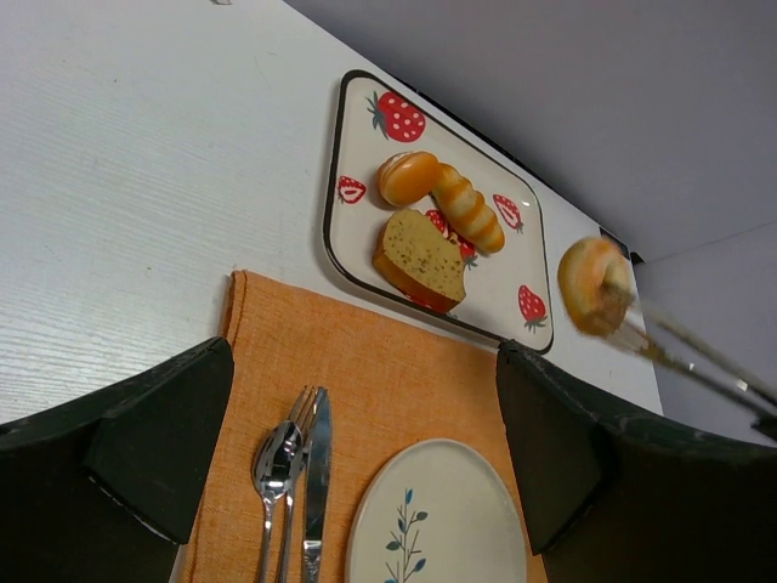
### how wide the round roll at <408, 179> is?
roughly 2.7 in

### What's the 3D distance the twisted roll at <468, 205> to the round roll at <408, 179>?
roughly 3.8 in

